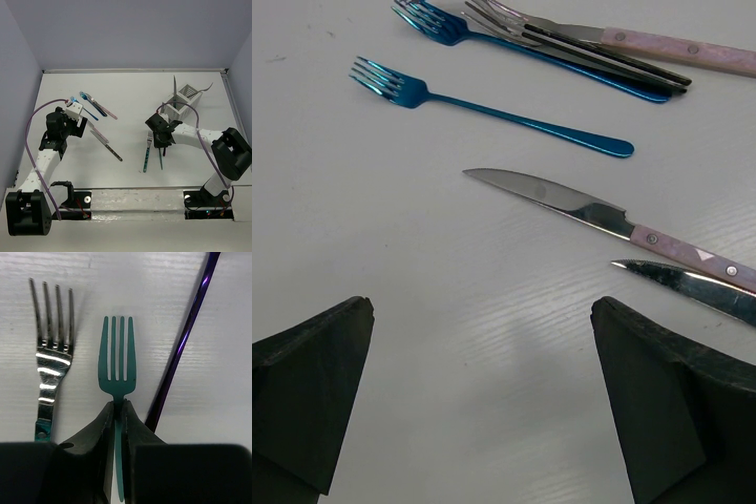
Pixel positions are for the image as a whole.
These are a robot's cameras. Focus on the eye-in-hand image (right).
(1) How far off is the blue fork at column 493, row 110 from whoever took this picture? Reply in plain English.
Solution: The camera is separated from the blue fork at column 493, row 110 by 0.291 m.
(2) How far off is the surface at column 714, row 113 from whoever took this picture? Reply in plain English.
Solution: The camera is separated from the surface at column 714, row 113 by 0.256 m.
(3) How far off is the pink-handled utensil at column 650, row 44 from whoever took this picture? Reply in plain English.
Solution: The camera is separated from the pink-handled utensil at column 650, row 44 by 0.268 m.
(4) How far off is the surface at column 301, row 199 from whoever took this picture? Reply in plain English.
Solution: The camera is separated from the surface at column 301, row 199 by 0.319 m.
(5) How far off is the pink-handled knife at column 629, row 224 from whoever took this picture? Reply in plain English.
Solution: The camera is separated from the pink-handled knife at column 629, row 224 by 0.253 m.
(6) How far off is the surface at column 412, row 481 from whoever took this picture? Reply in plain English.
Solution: The camera is separated from the surface at column 412, row 481 by 0.258 m.
